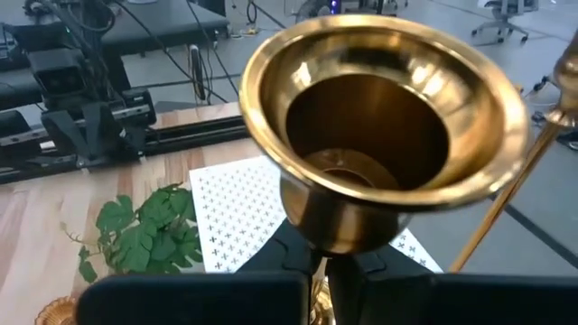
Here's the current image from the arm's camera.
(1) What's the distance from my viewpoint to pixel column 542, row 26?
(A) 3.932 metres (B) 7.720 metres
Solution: A
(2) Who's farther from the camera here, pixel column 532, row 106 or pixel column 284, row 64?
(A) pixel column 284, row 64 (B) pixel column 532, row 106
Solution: B
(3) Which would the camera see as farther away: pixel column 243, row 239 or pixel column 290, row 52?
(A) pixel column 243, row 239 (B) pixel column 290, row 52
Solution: A
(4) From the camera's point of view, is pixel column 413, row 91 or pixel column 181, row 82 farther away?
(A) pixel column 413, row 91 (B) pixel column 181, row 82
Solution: B
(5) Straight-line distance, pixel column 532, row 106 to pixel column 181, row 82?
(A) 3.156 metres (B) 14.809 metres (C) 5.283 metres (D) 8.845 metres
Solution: A
